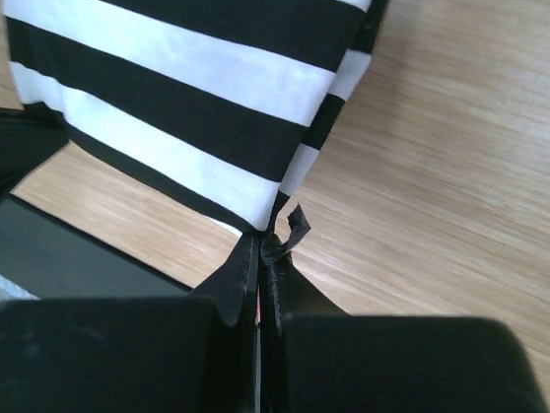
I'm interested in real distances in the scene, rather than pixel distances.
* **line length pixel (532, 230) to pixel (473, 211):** 2.2 cm.
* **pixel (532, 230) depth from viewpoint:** 15.1 cm.
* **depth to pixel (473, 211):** 15.7 cm.
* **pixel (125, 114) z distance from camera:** 16.2 cm.
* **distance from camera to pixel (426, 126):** 14.8 cm.
